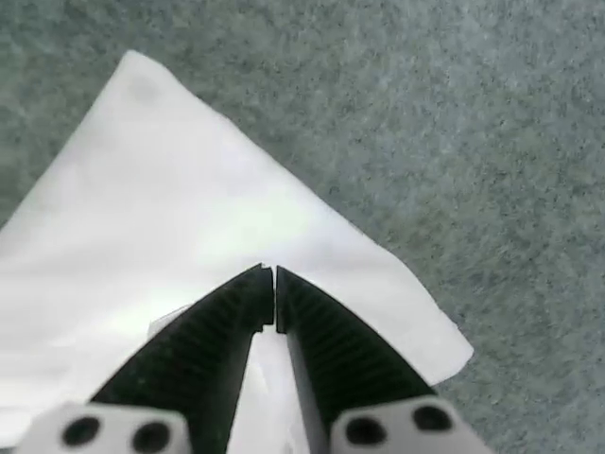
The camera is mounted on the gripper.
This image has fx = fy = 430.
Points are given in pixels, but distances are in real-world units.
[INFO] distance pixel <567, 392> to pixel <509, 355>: 44 mm
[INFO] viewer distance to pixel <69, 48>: 158 mm
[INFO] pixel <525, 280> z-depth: 209 mm
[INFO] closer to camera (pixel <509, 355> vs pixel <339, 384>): pixel <339, 384>
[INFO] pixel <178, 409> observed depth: 79 mm
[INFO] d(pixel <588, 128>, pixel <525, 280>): 76 mm
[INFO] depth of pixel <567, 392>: 226 mm
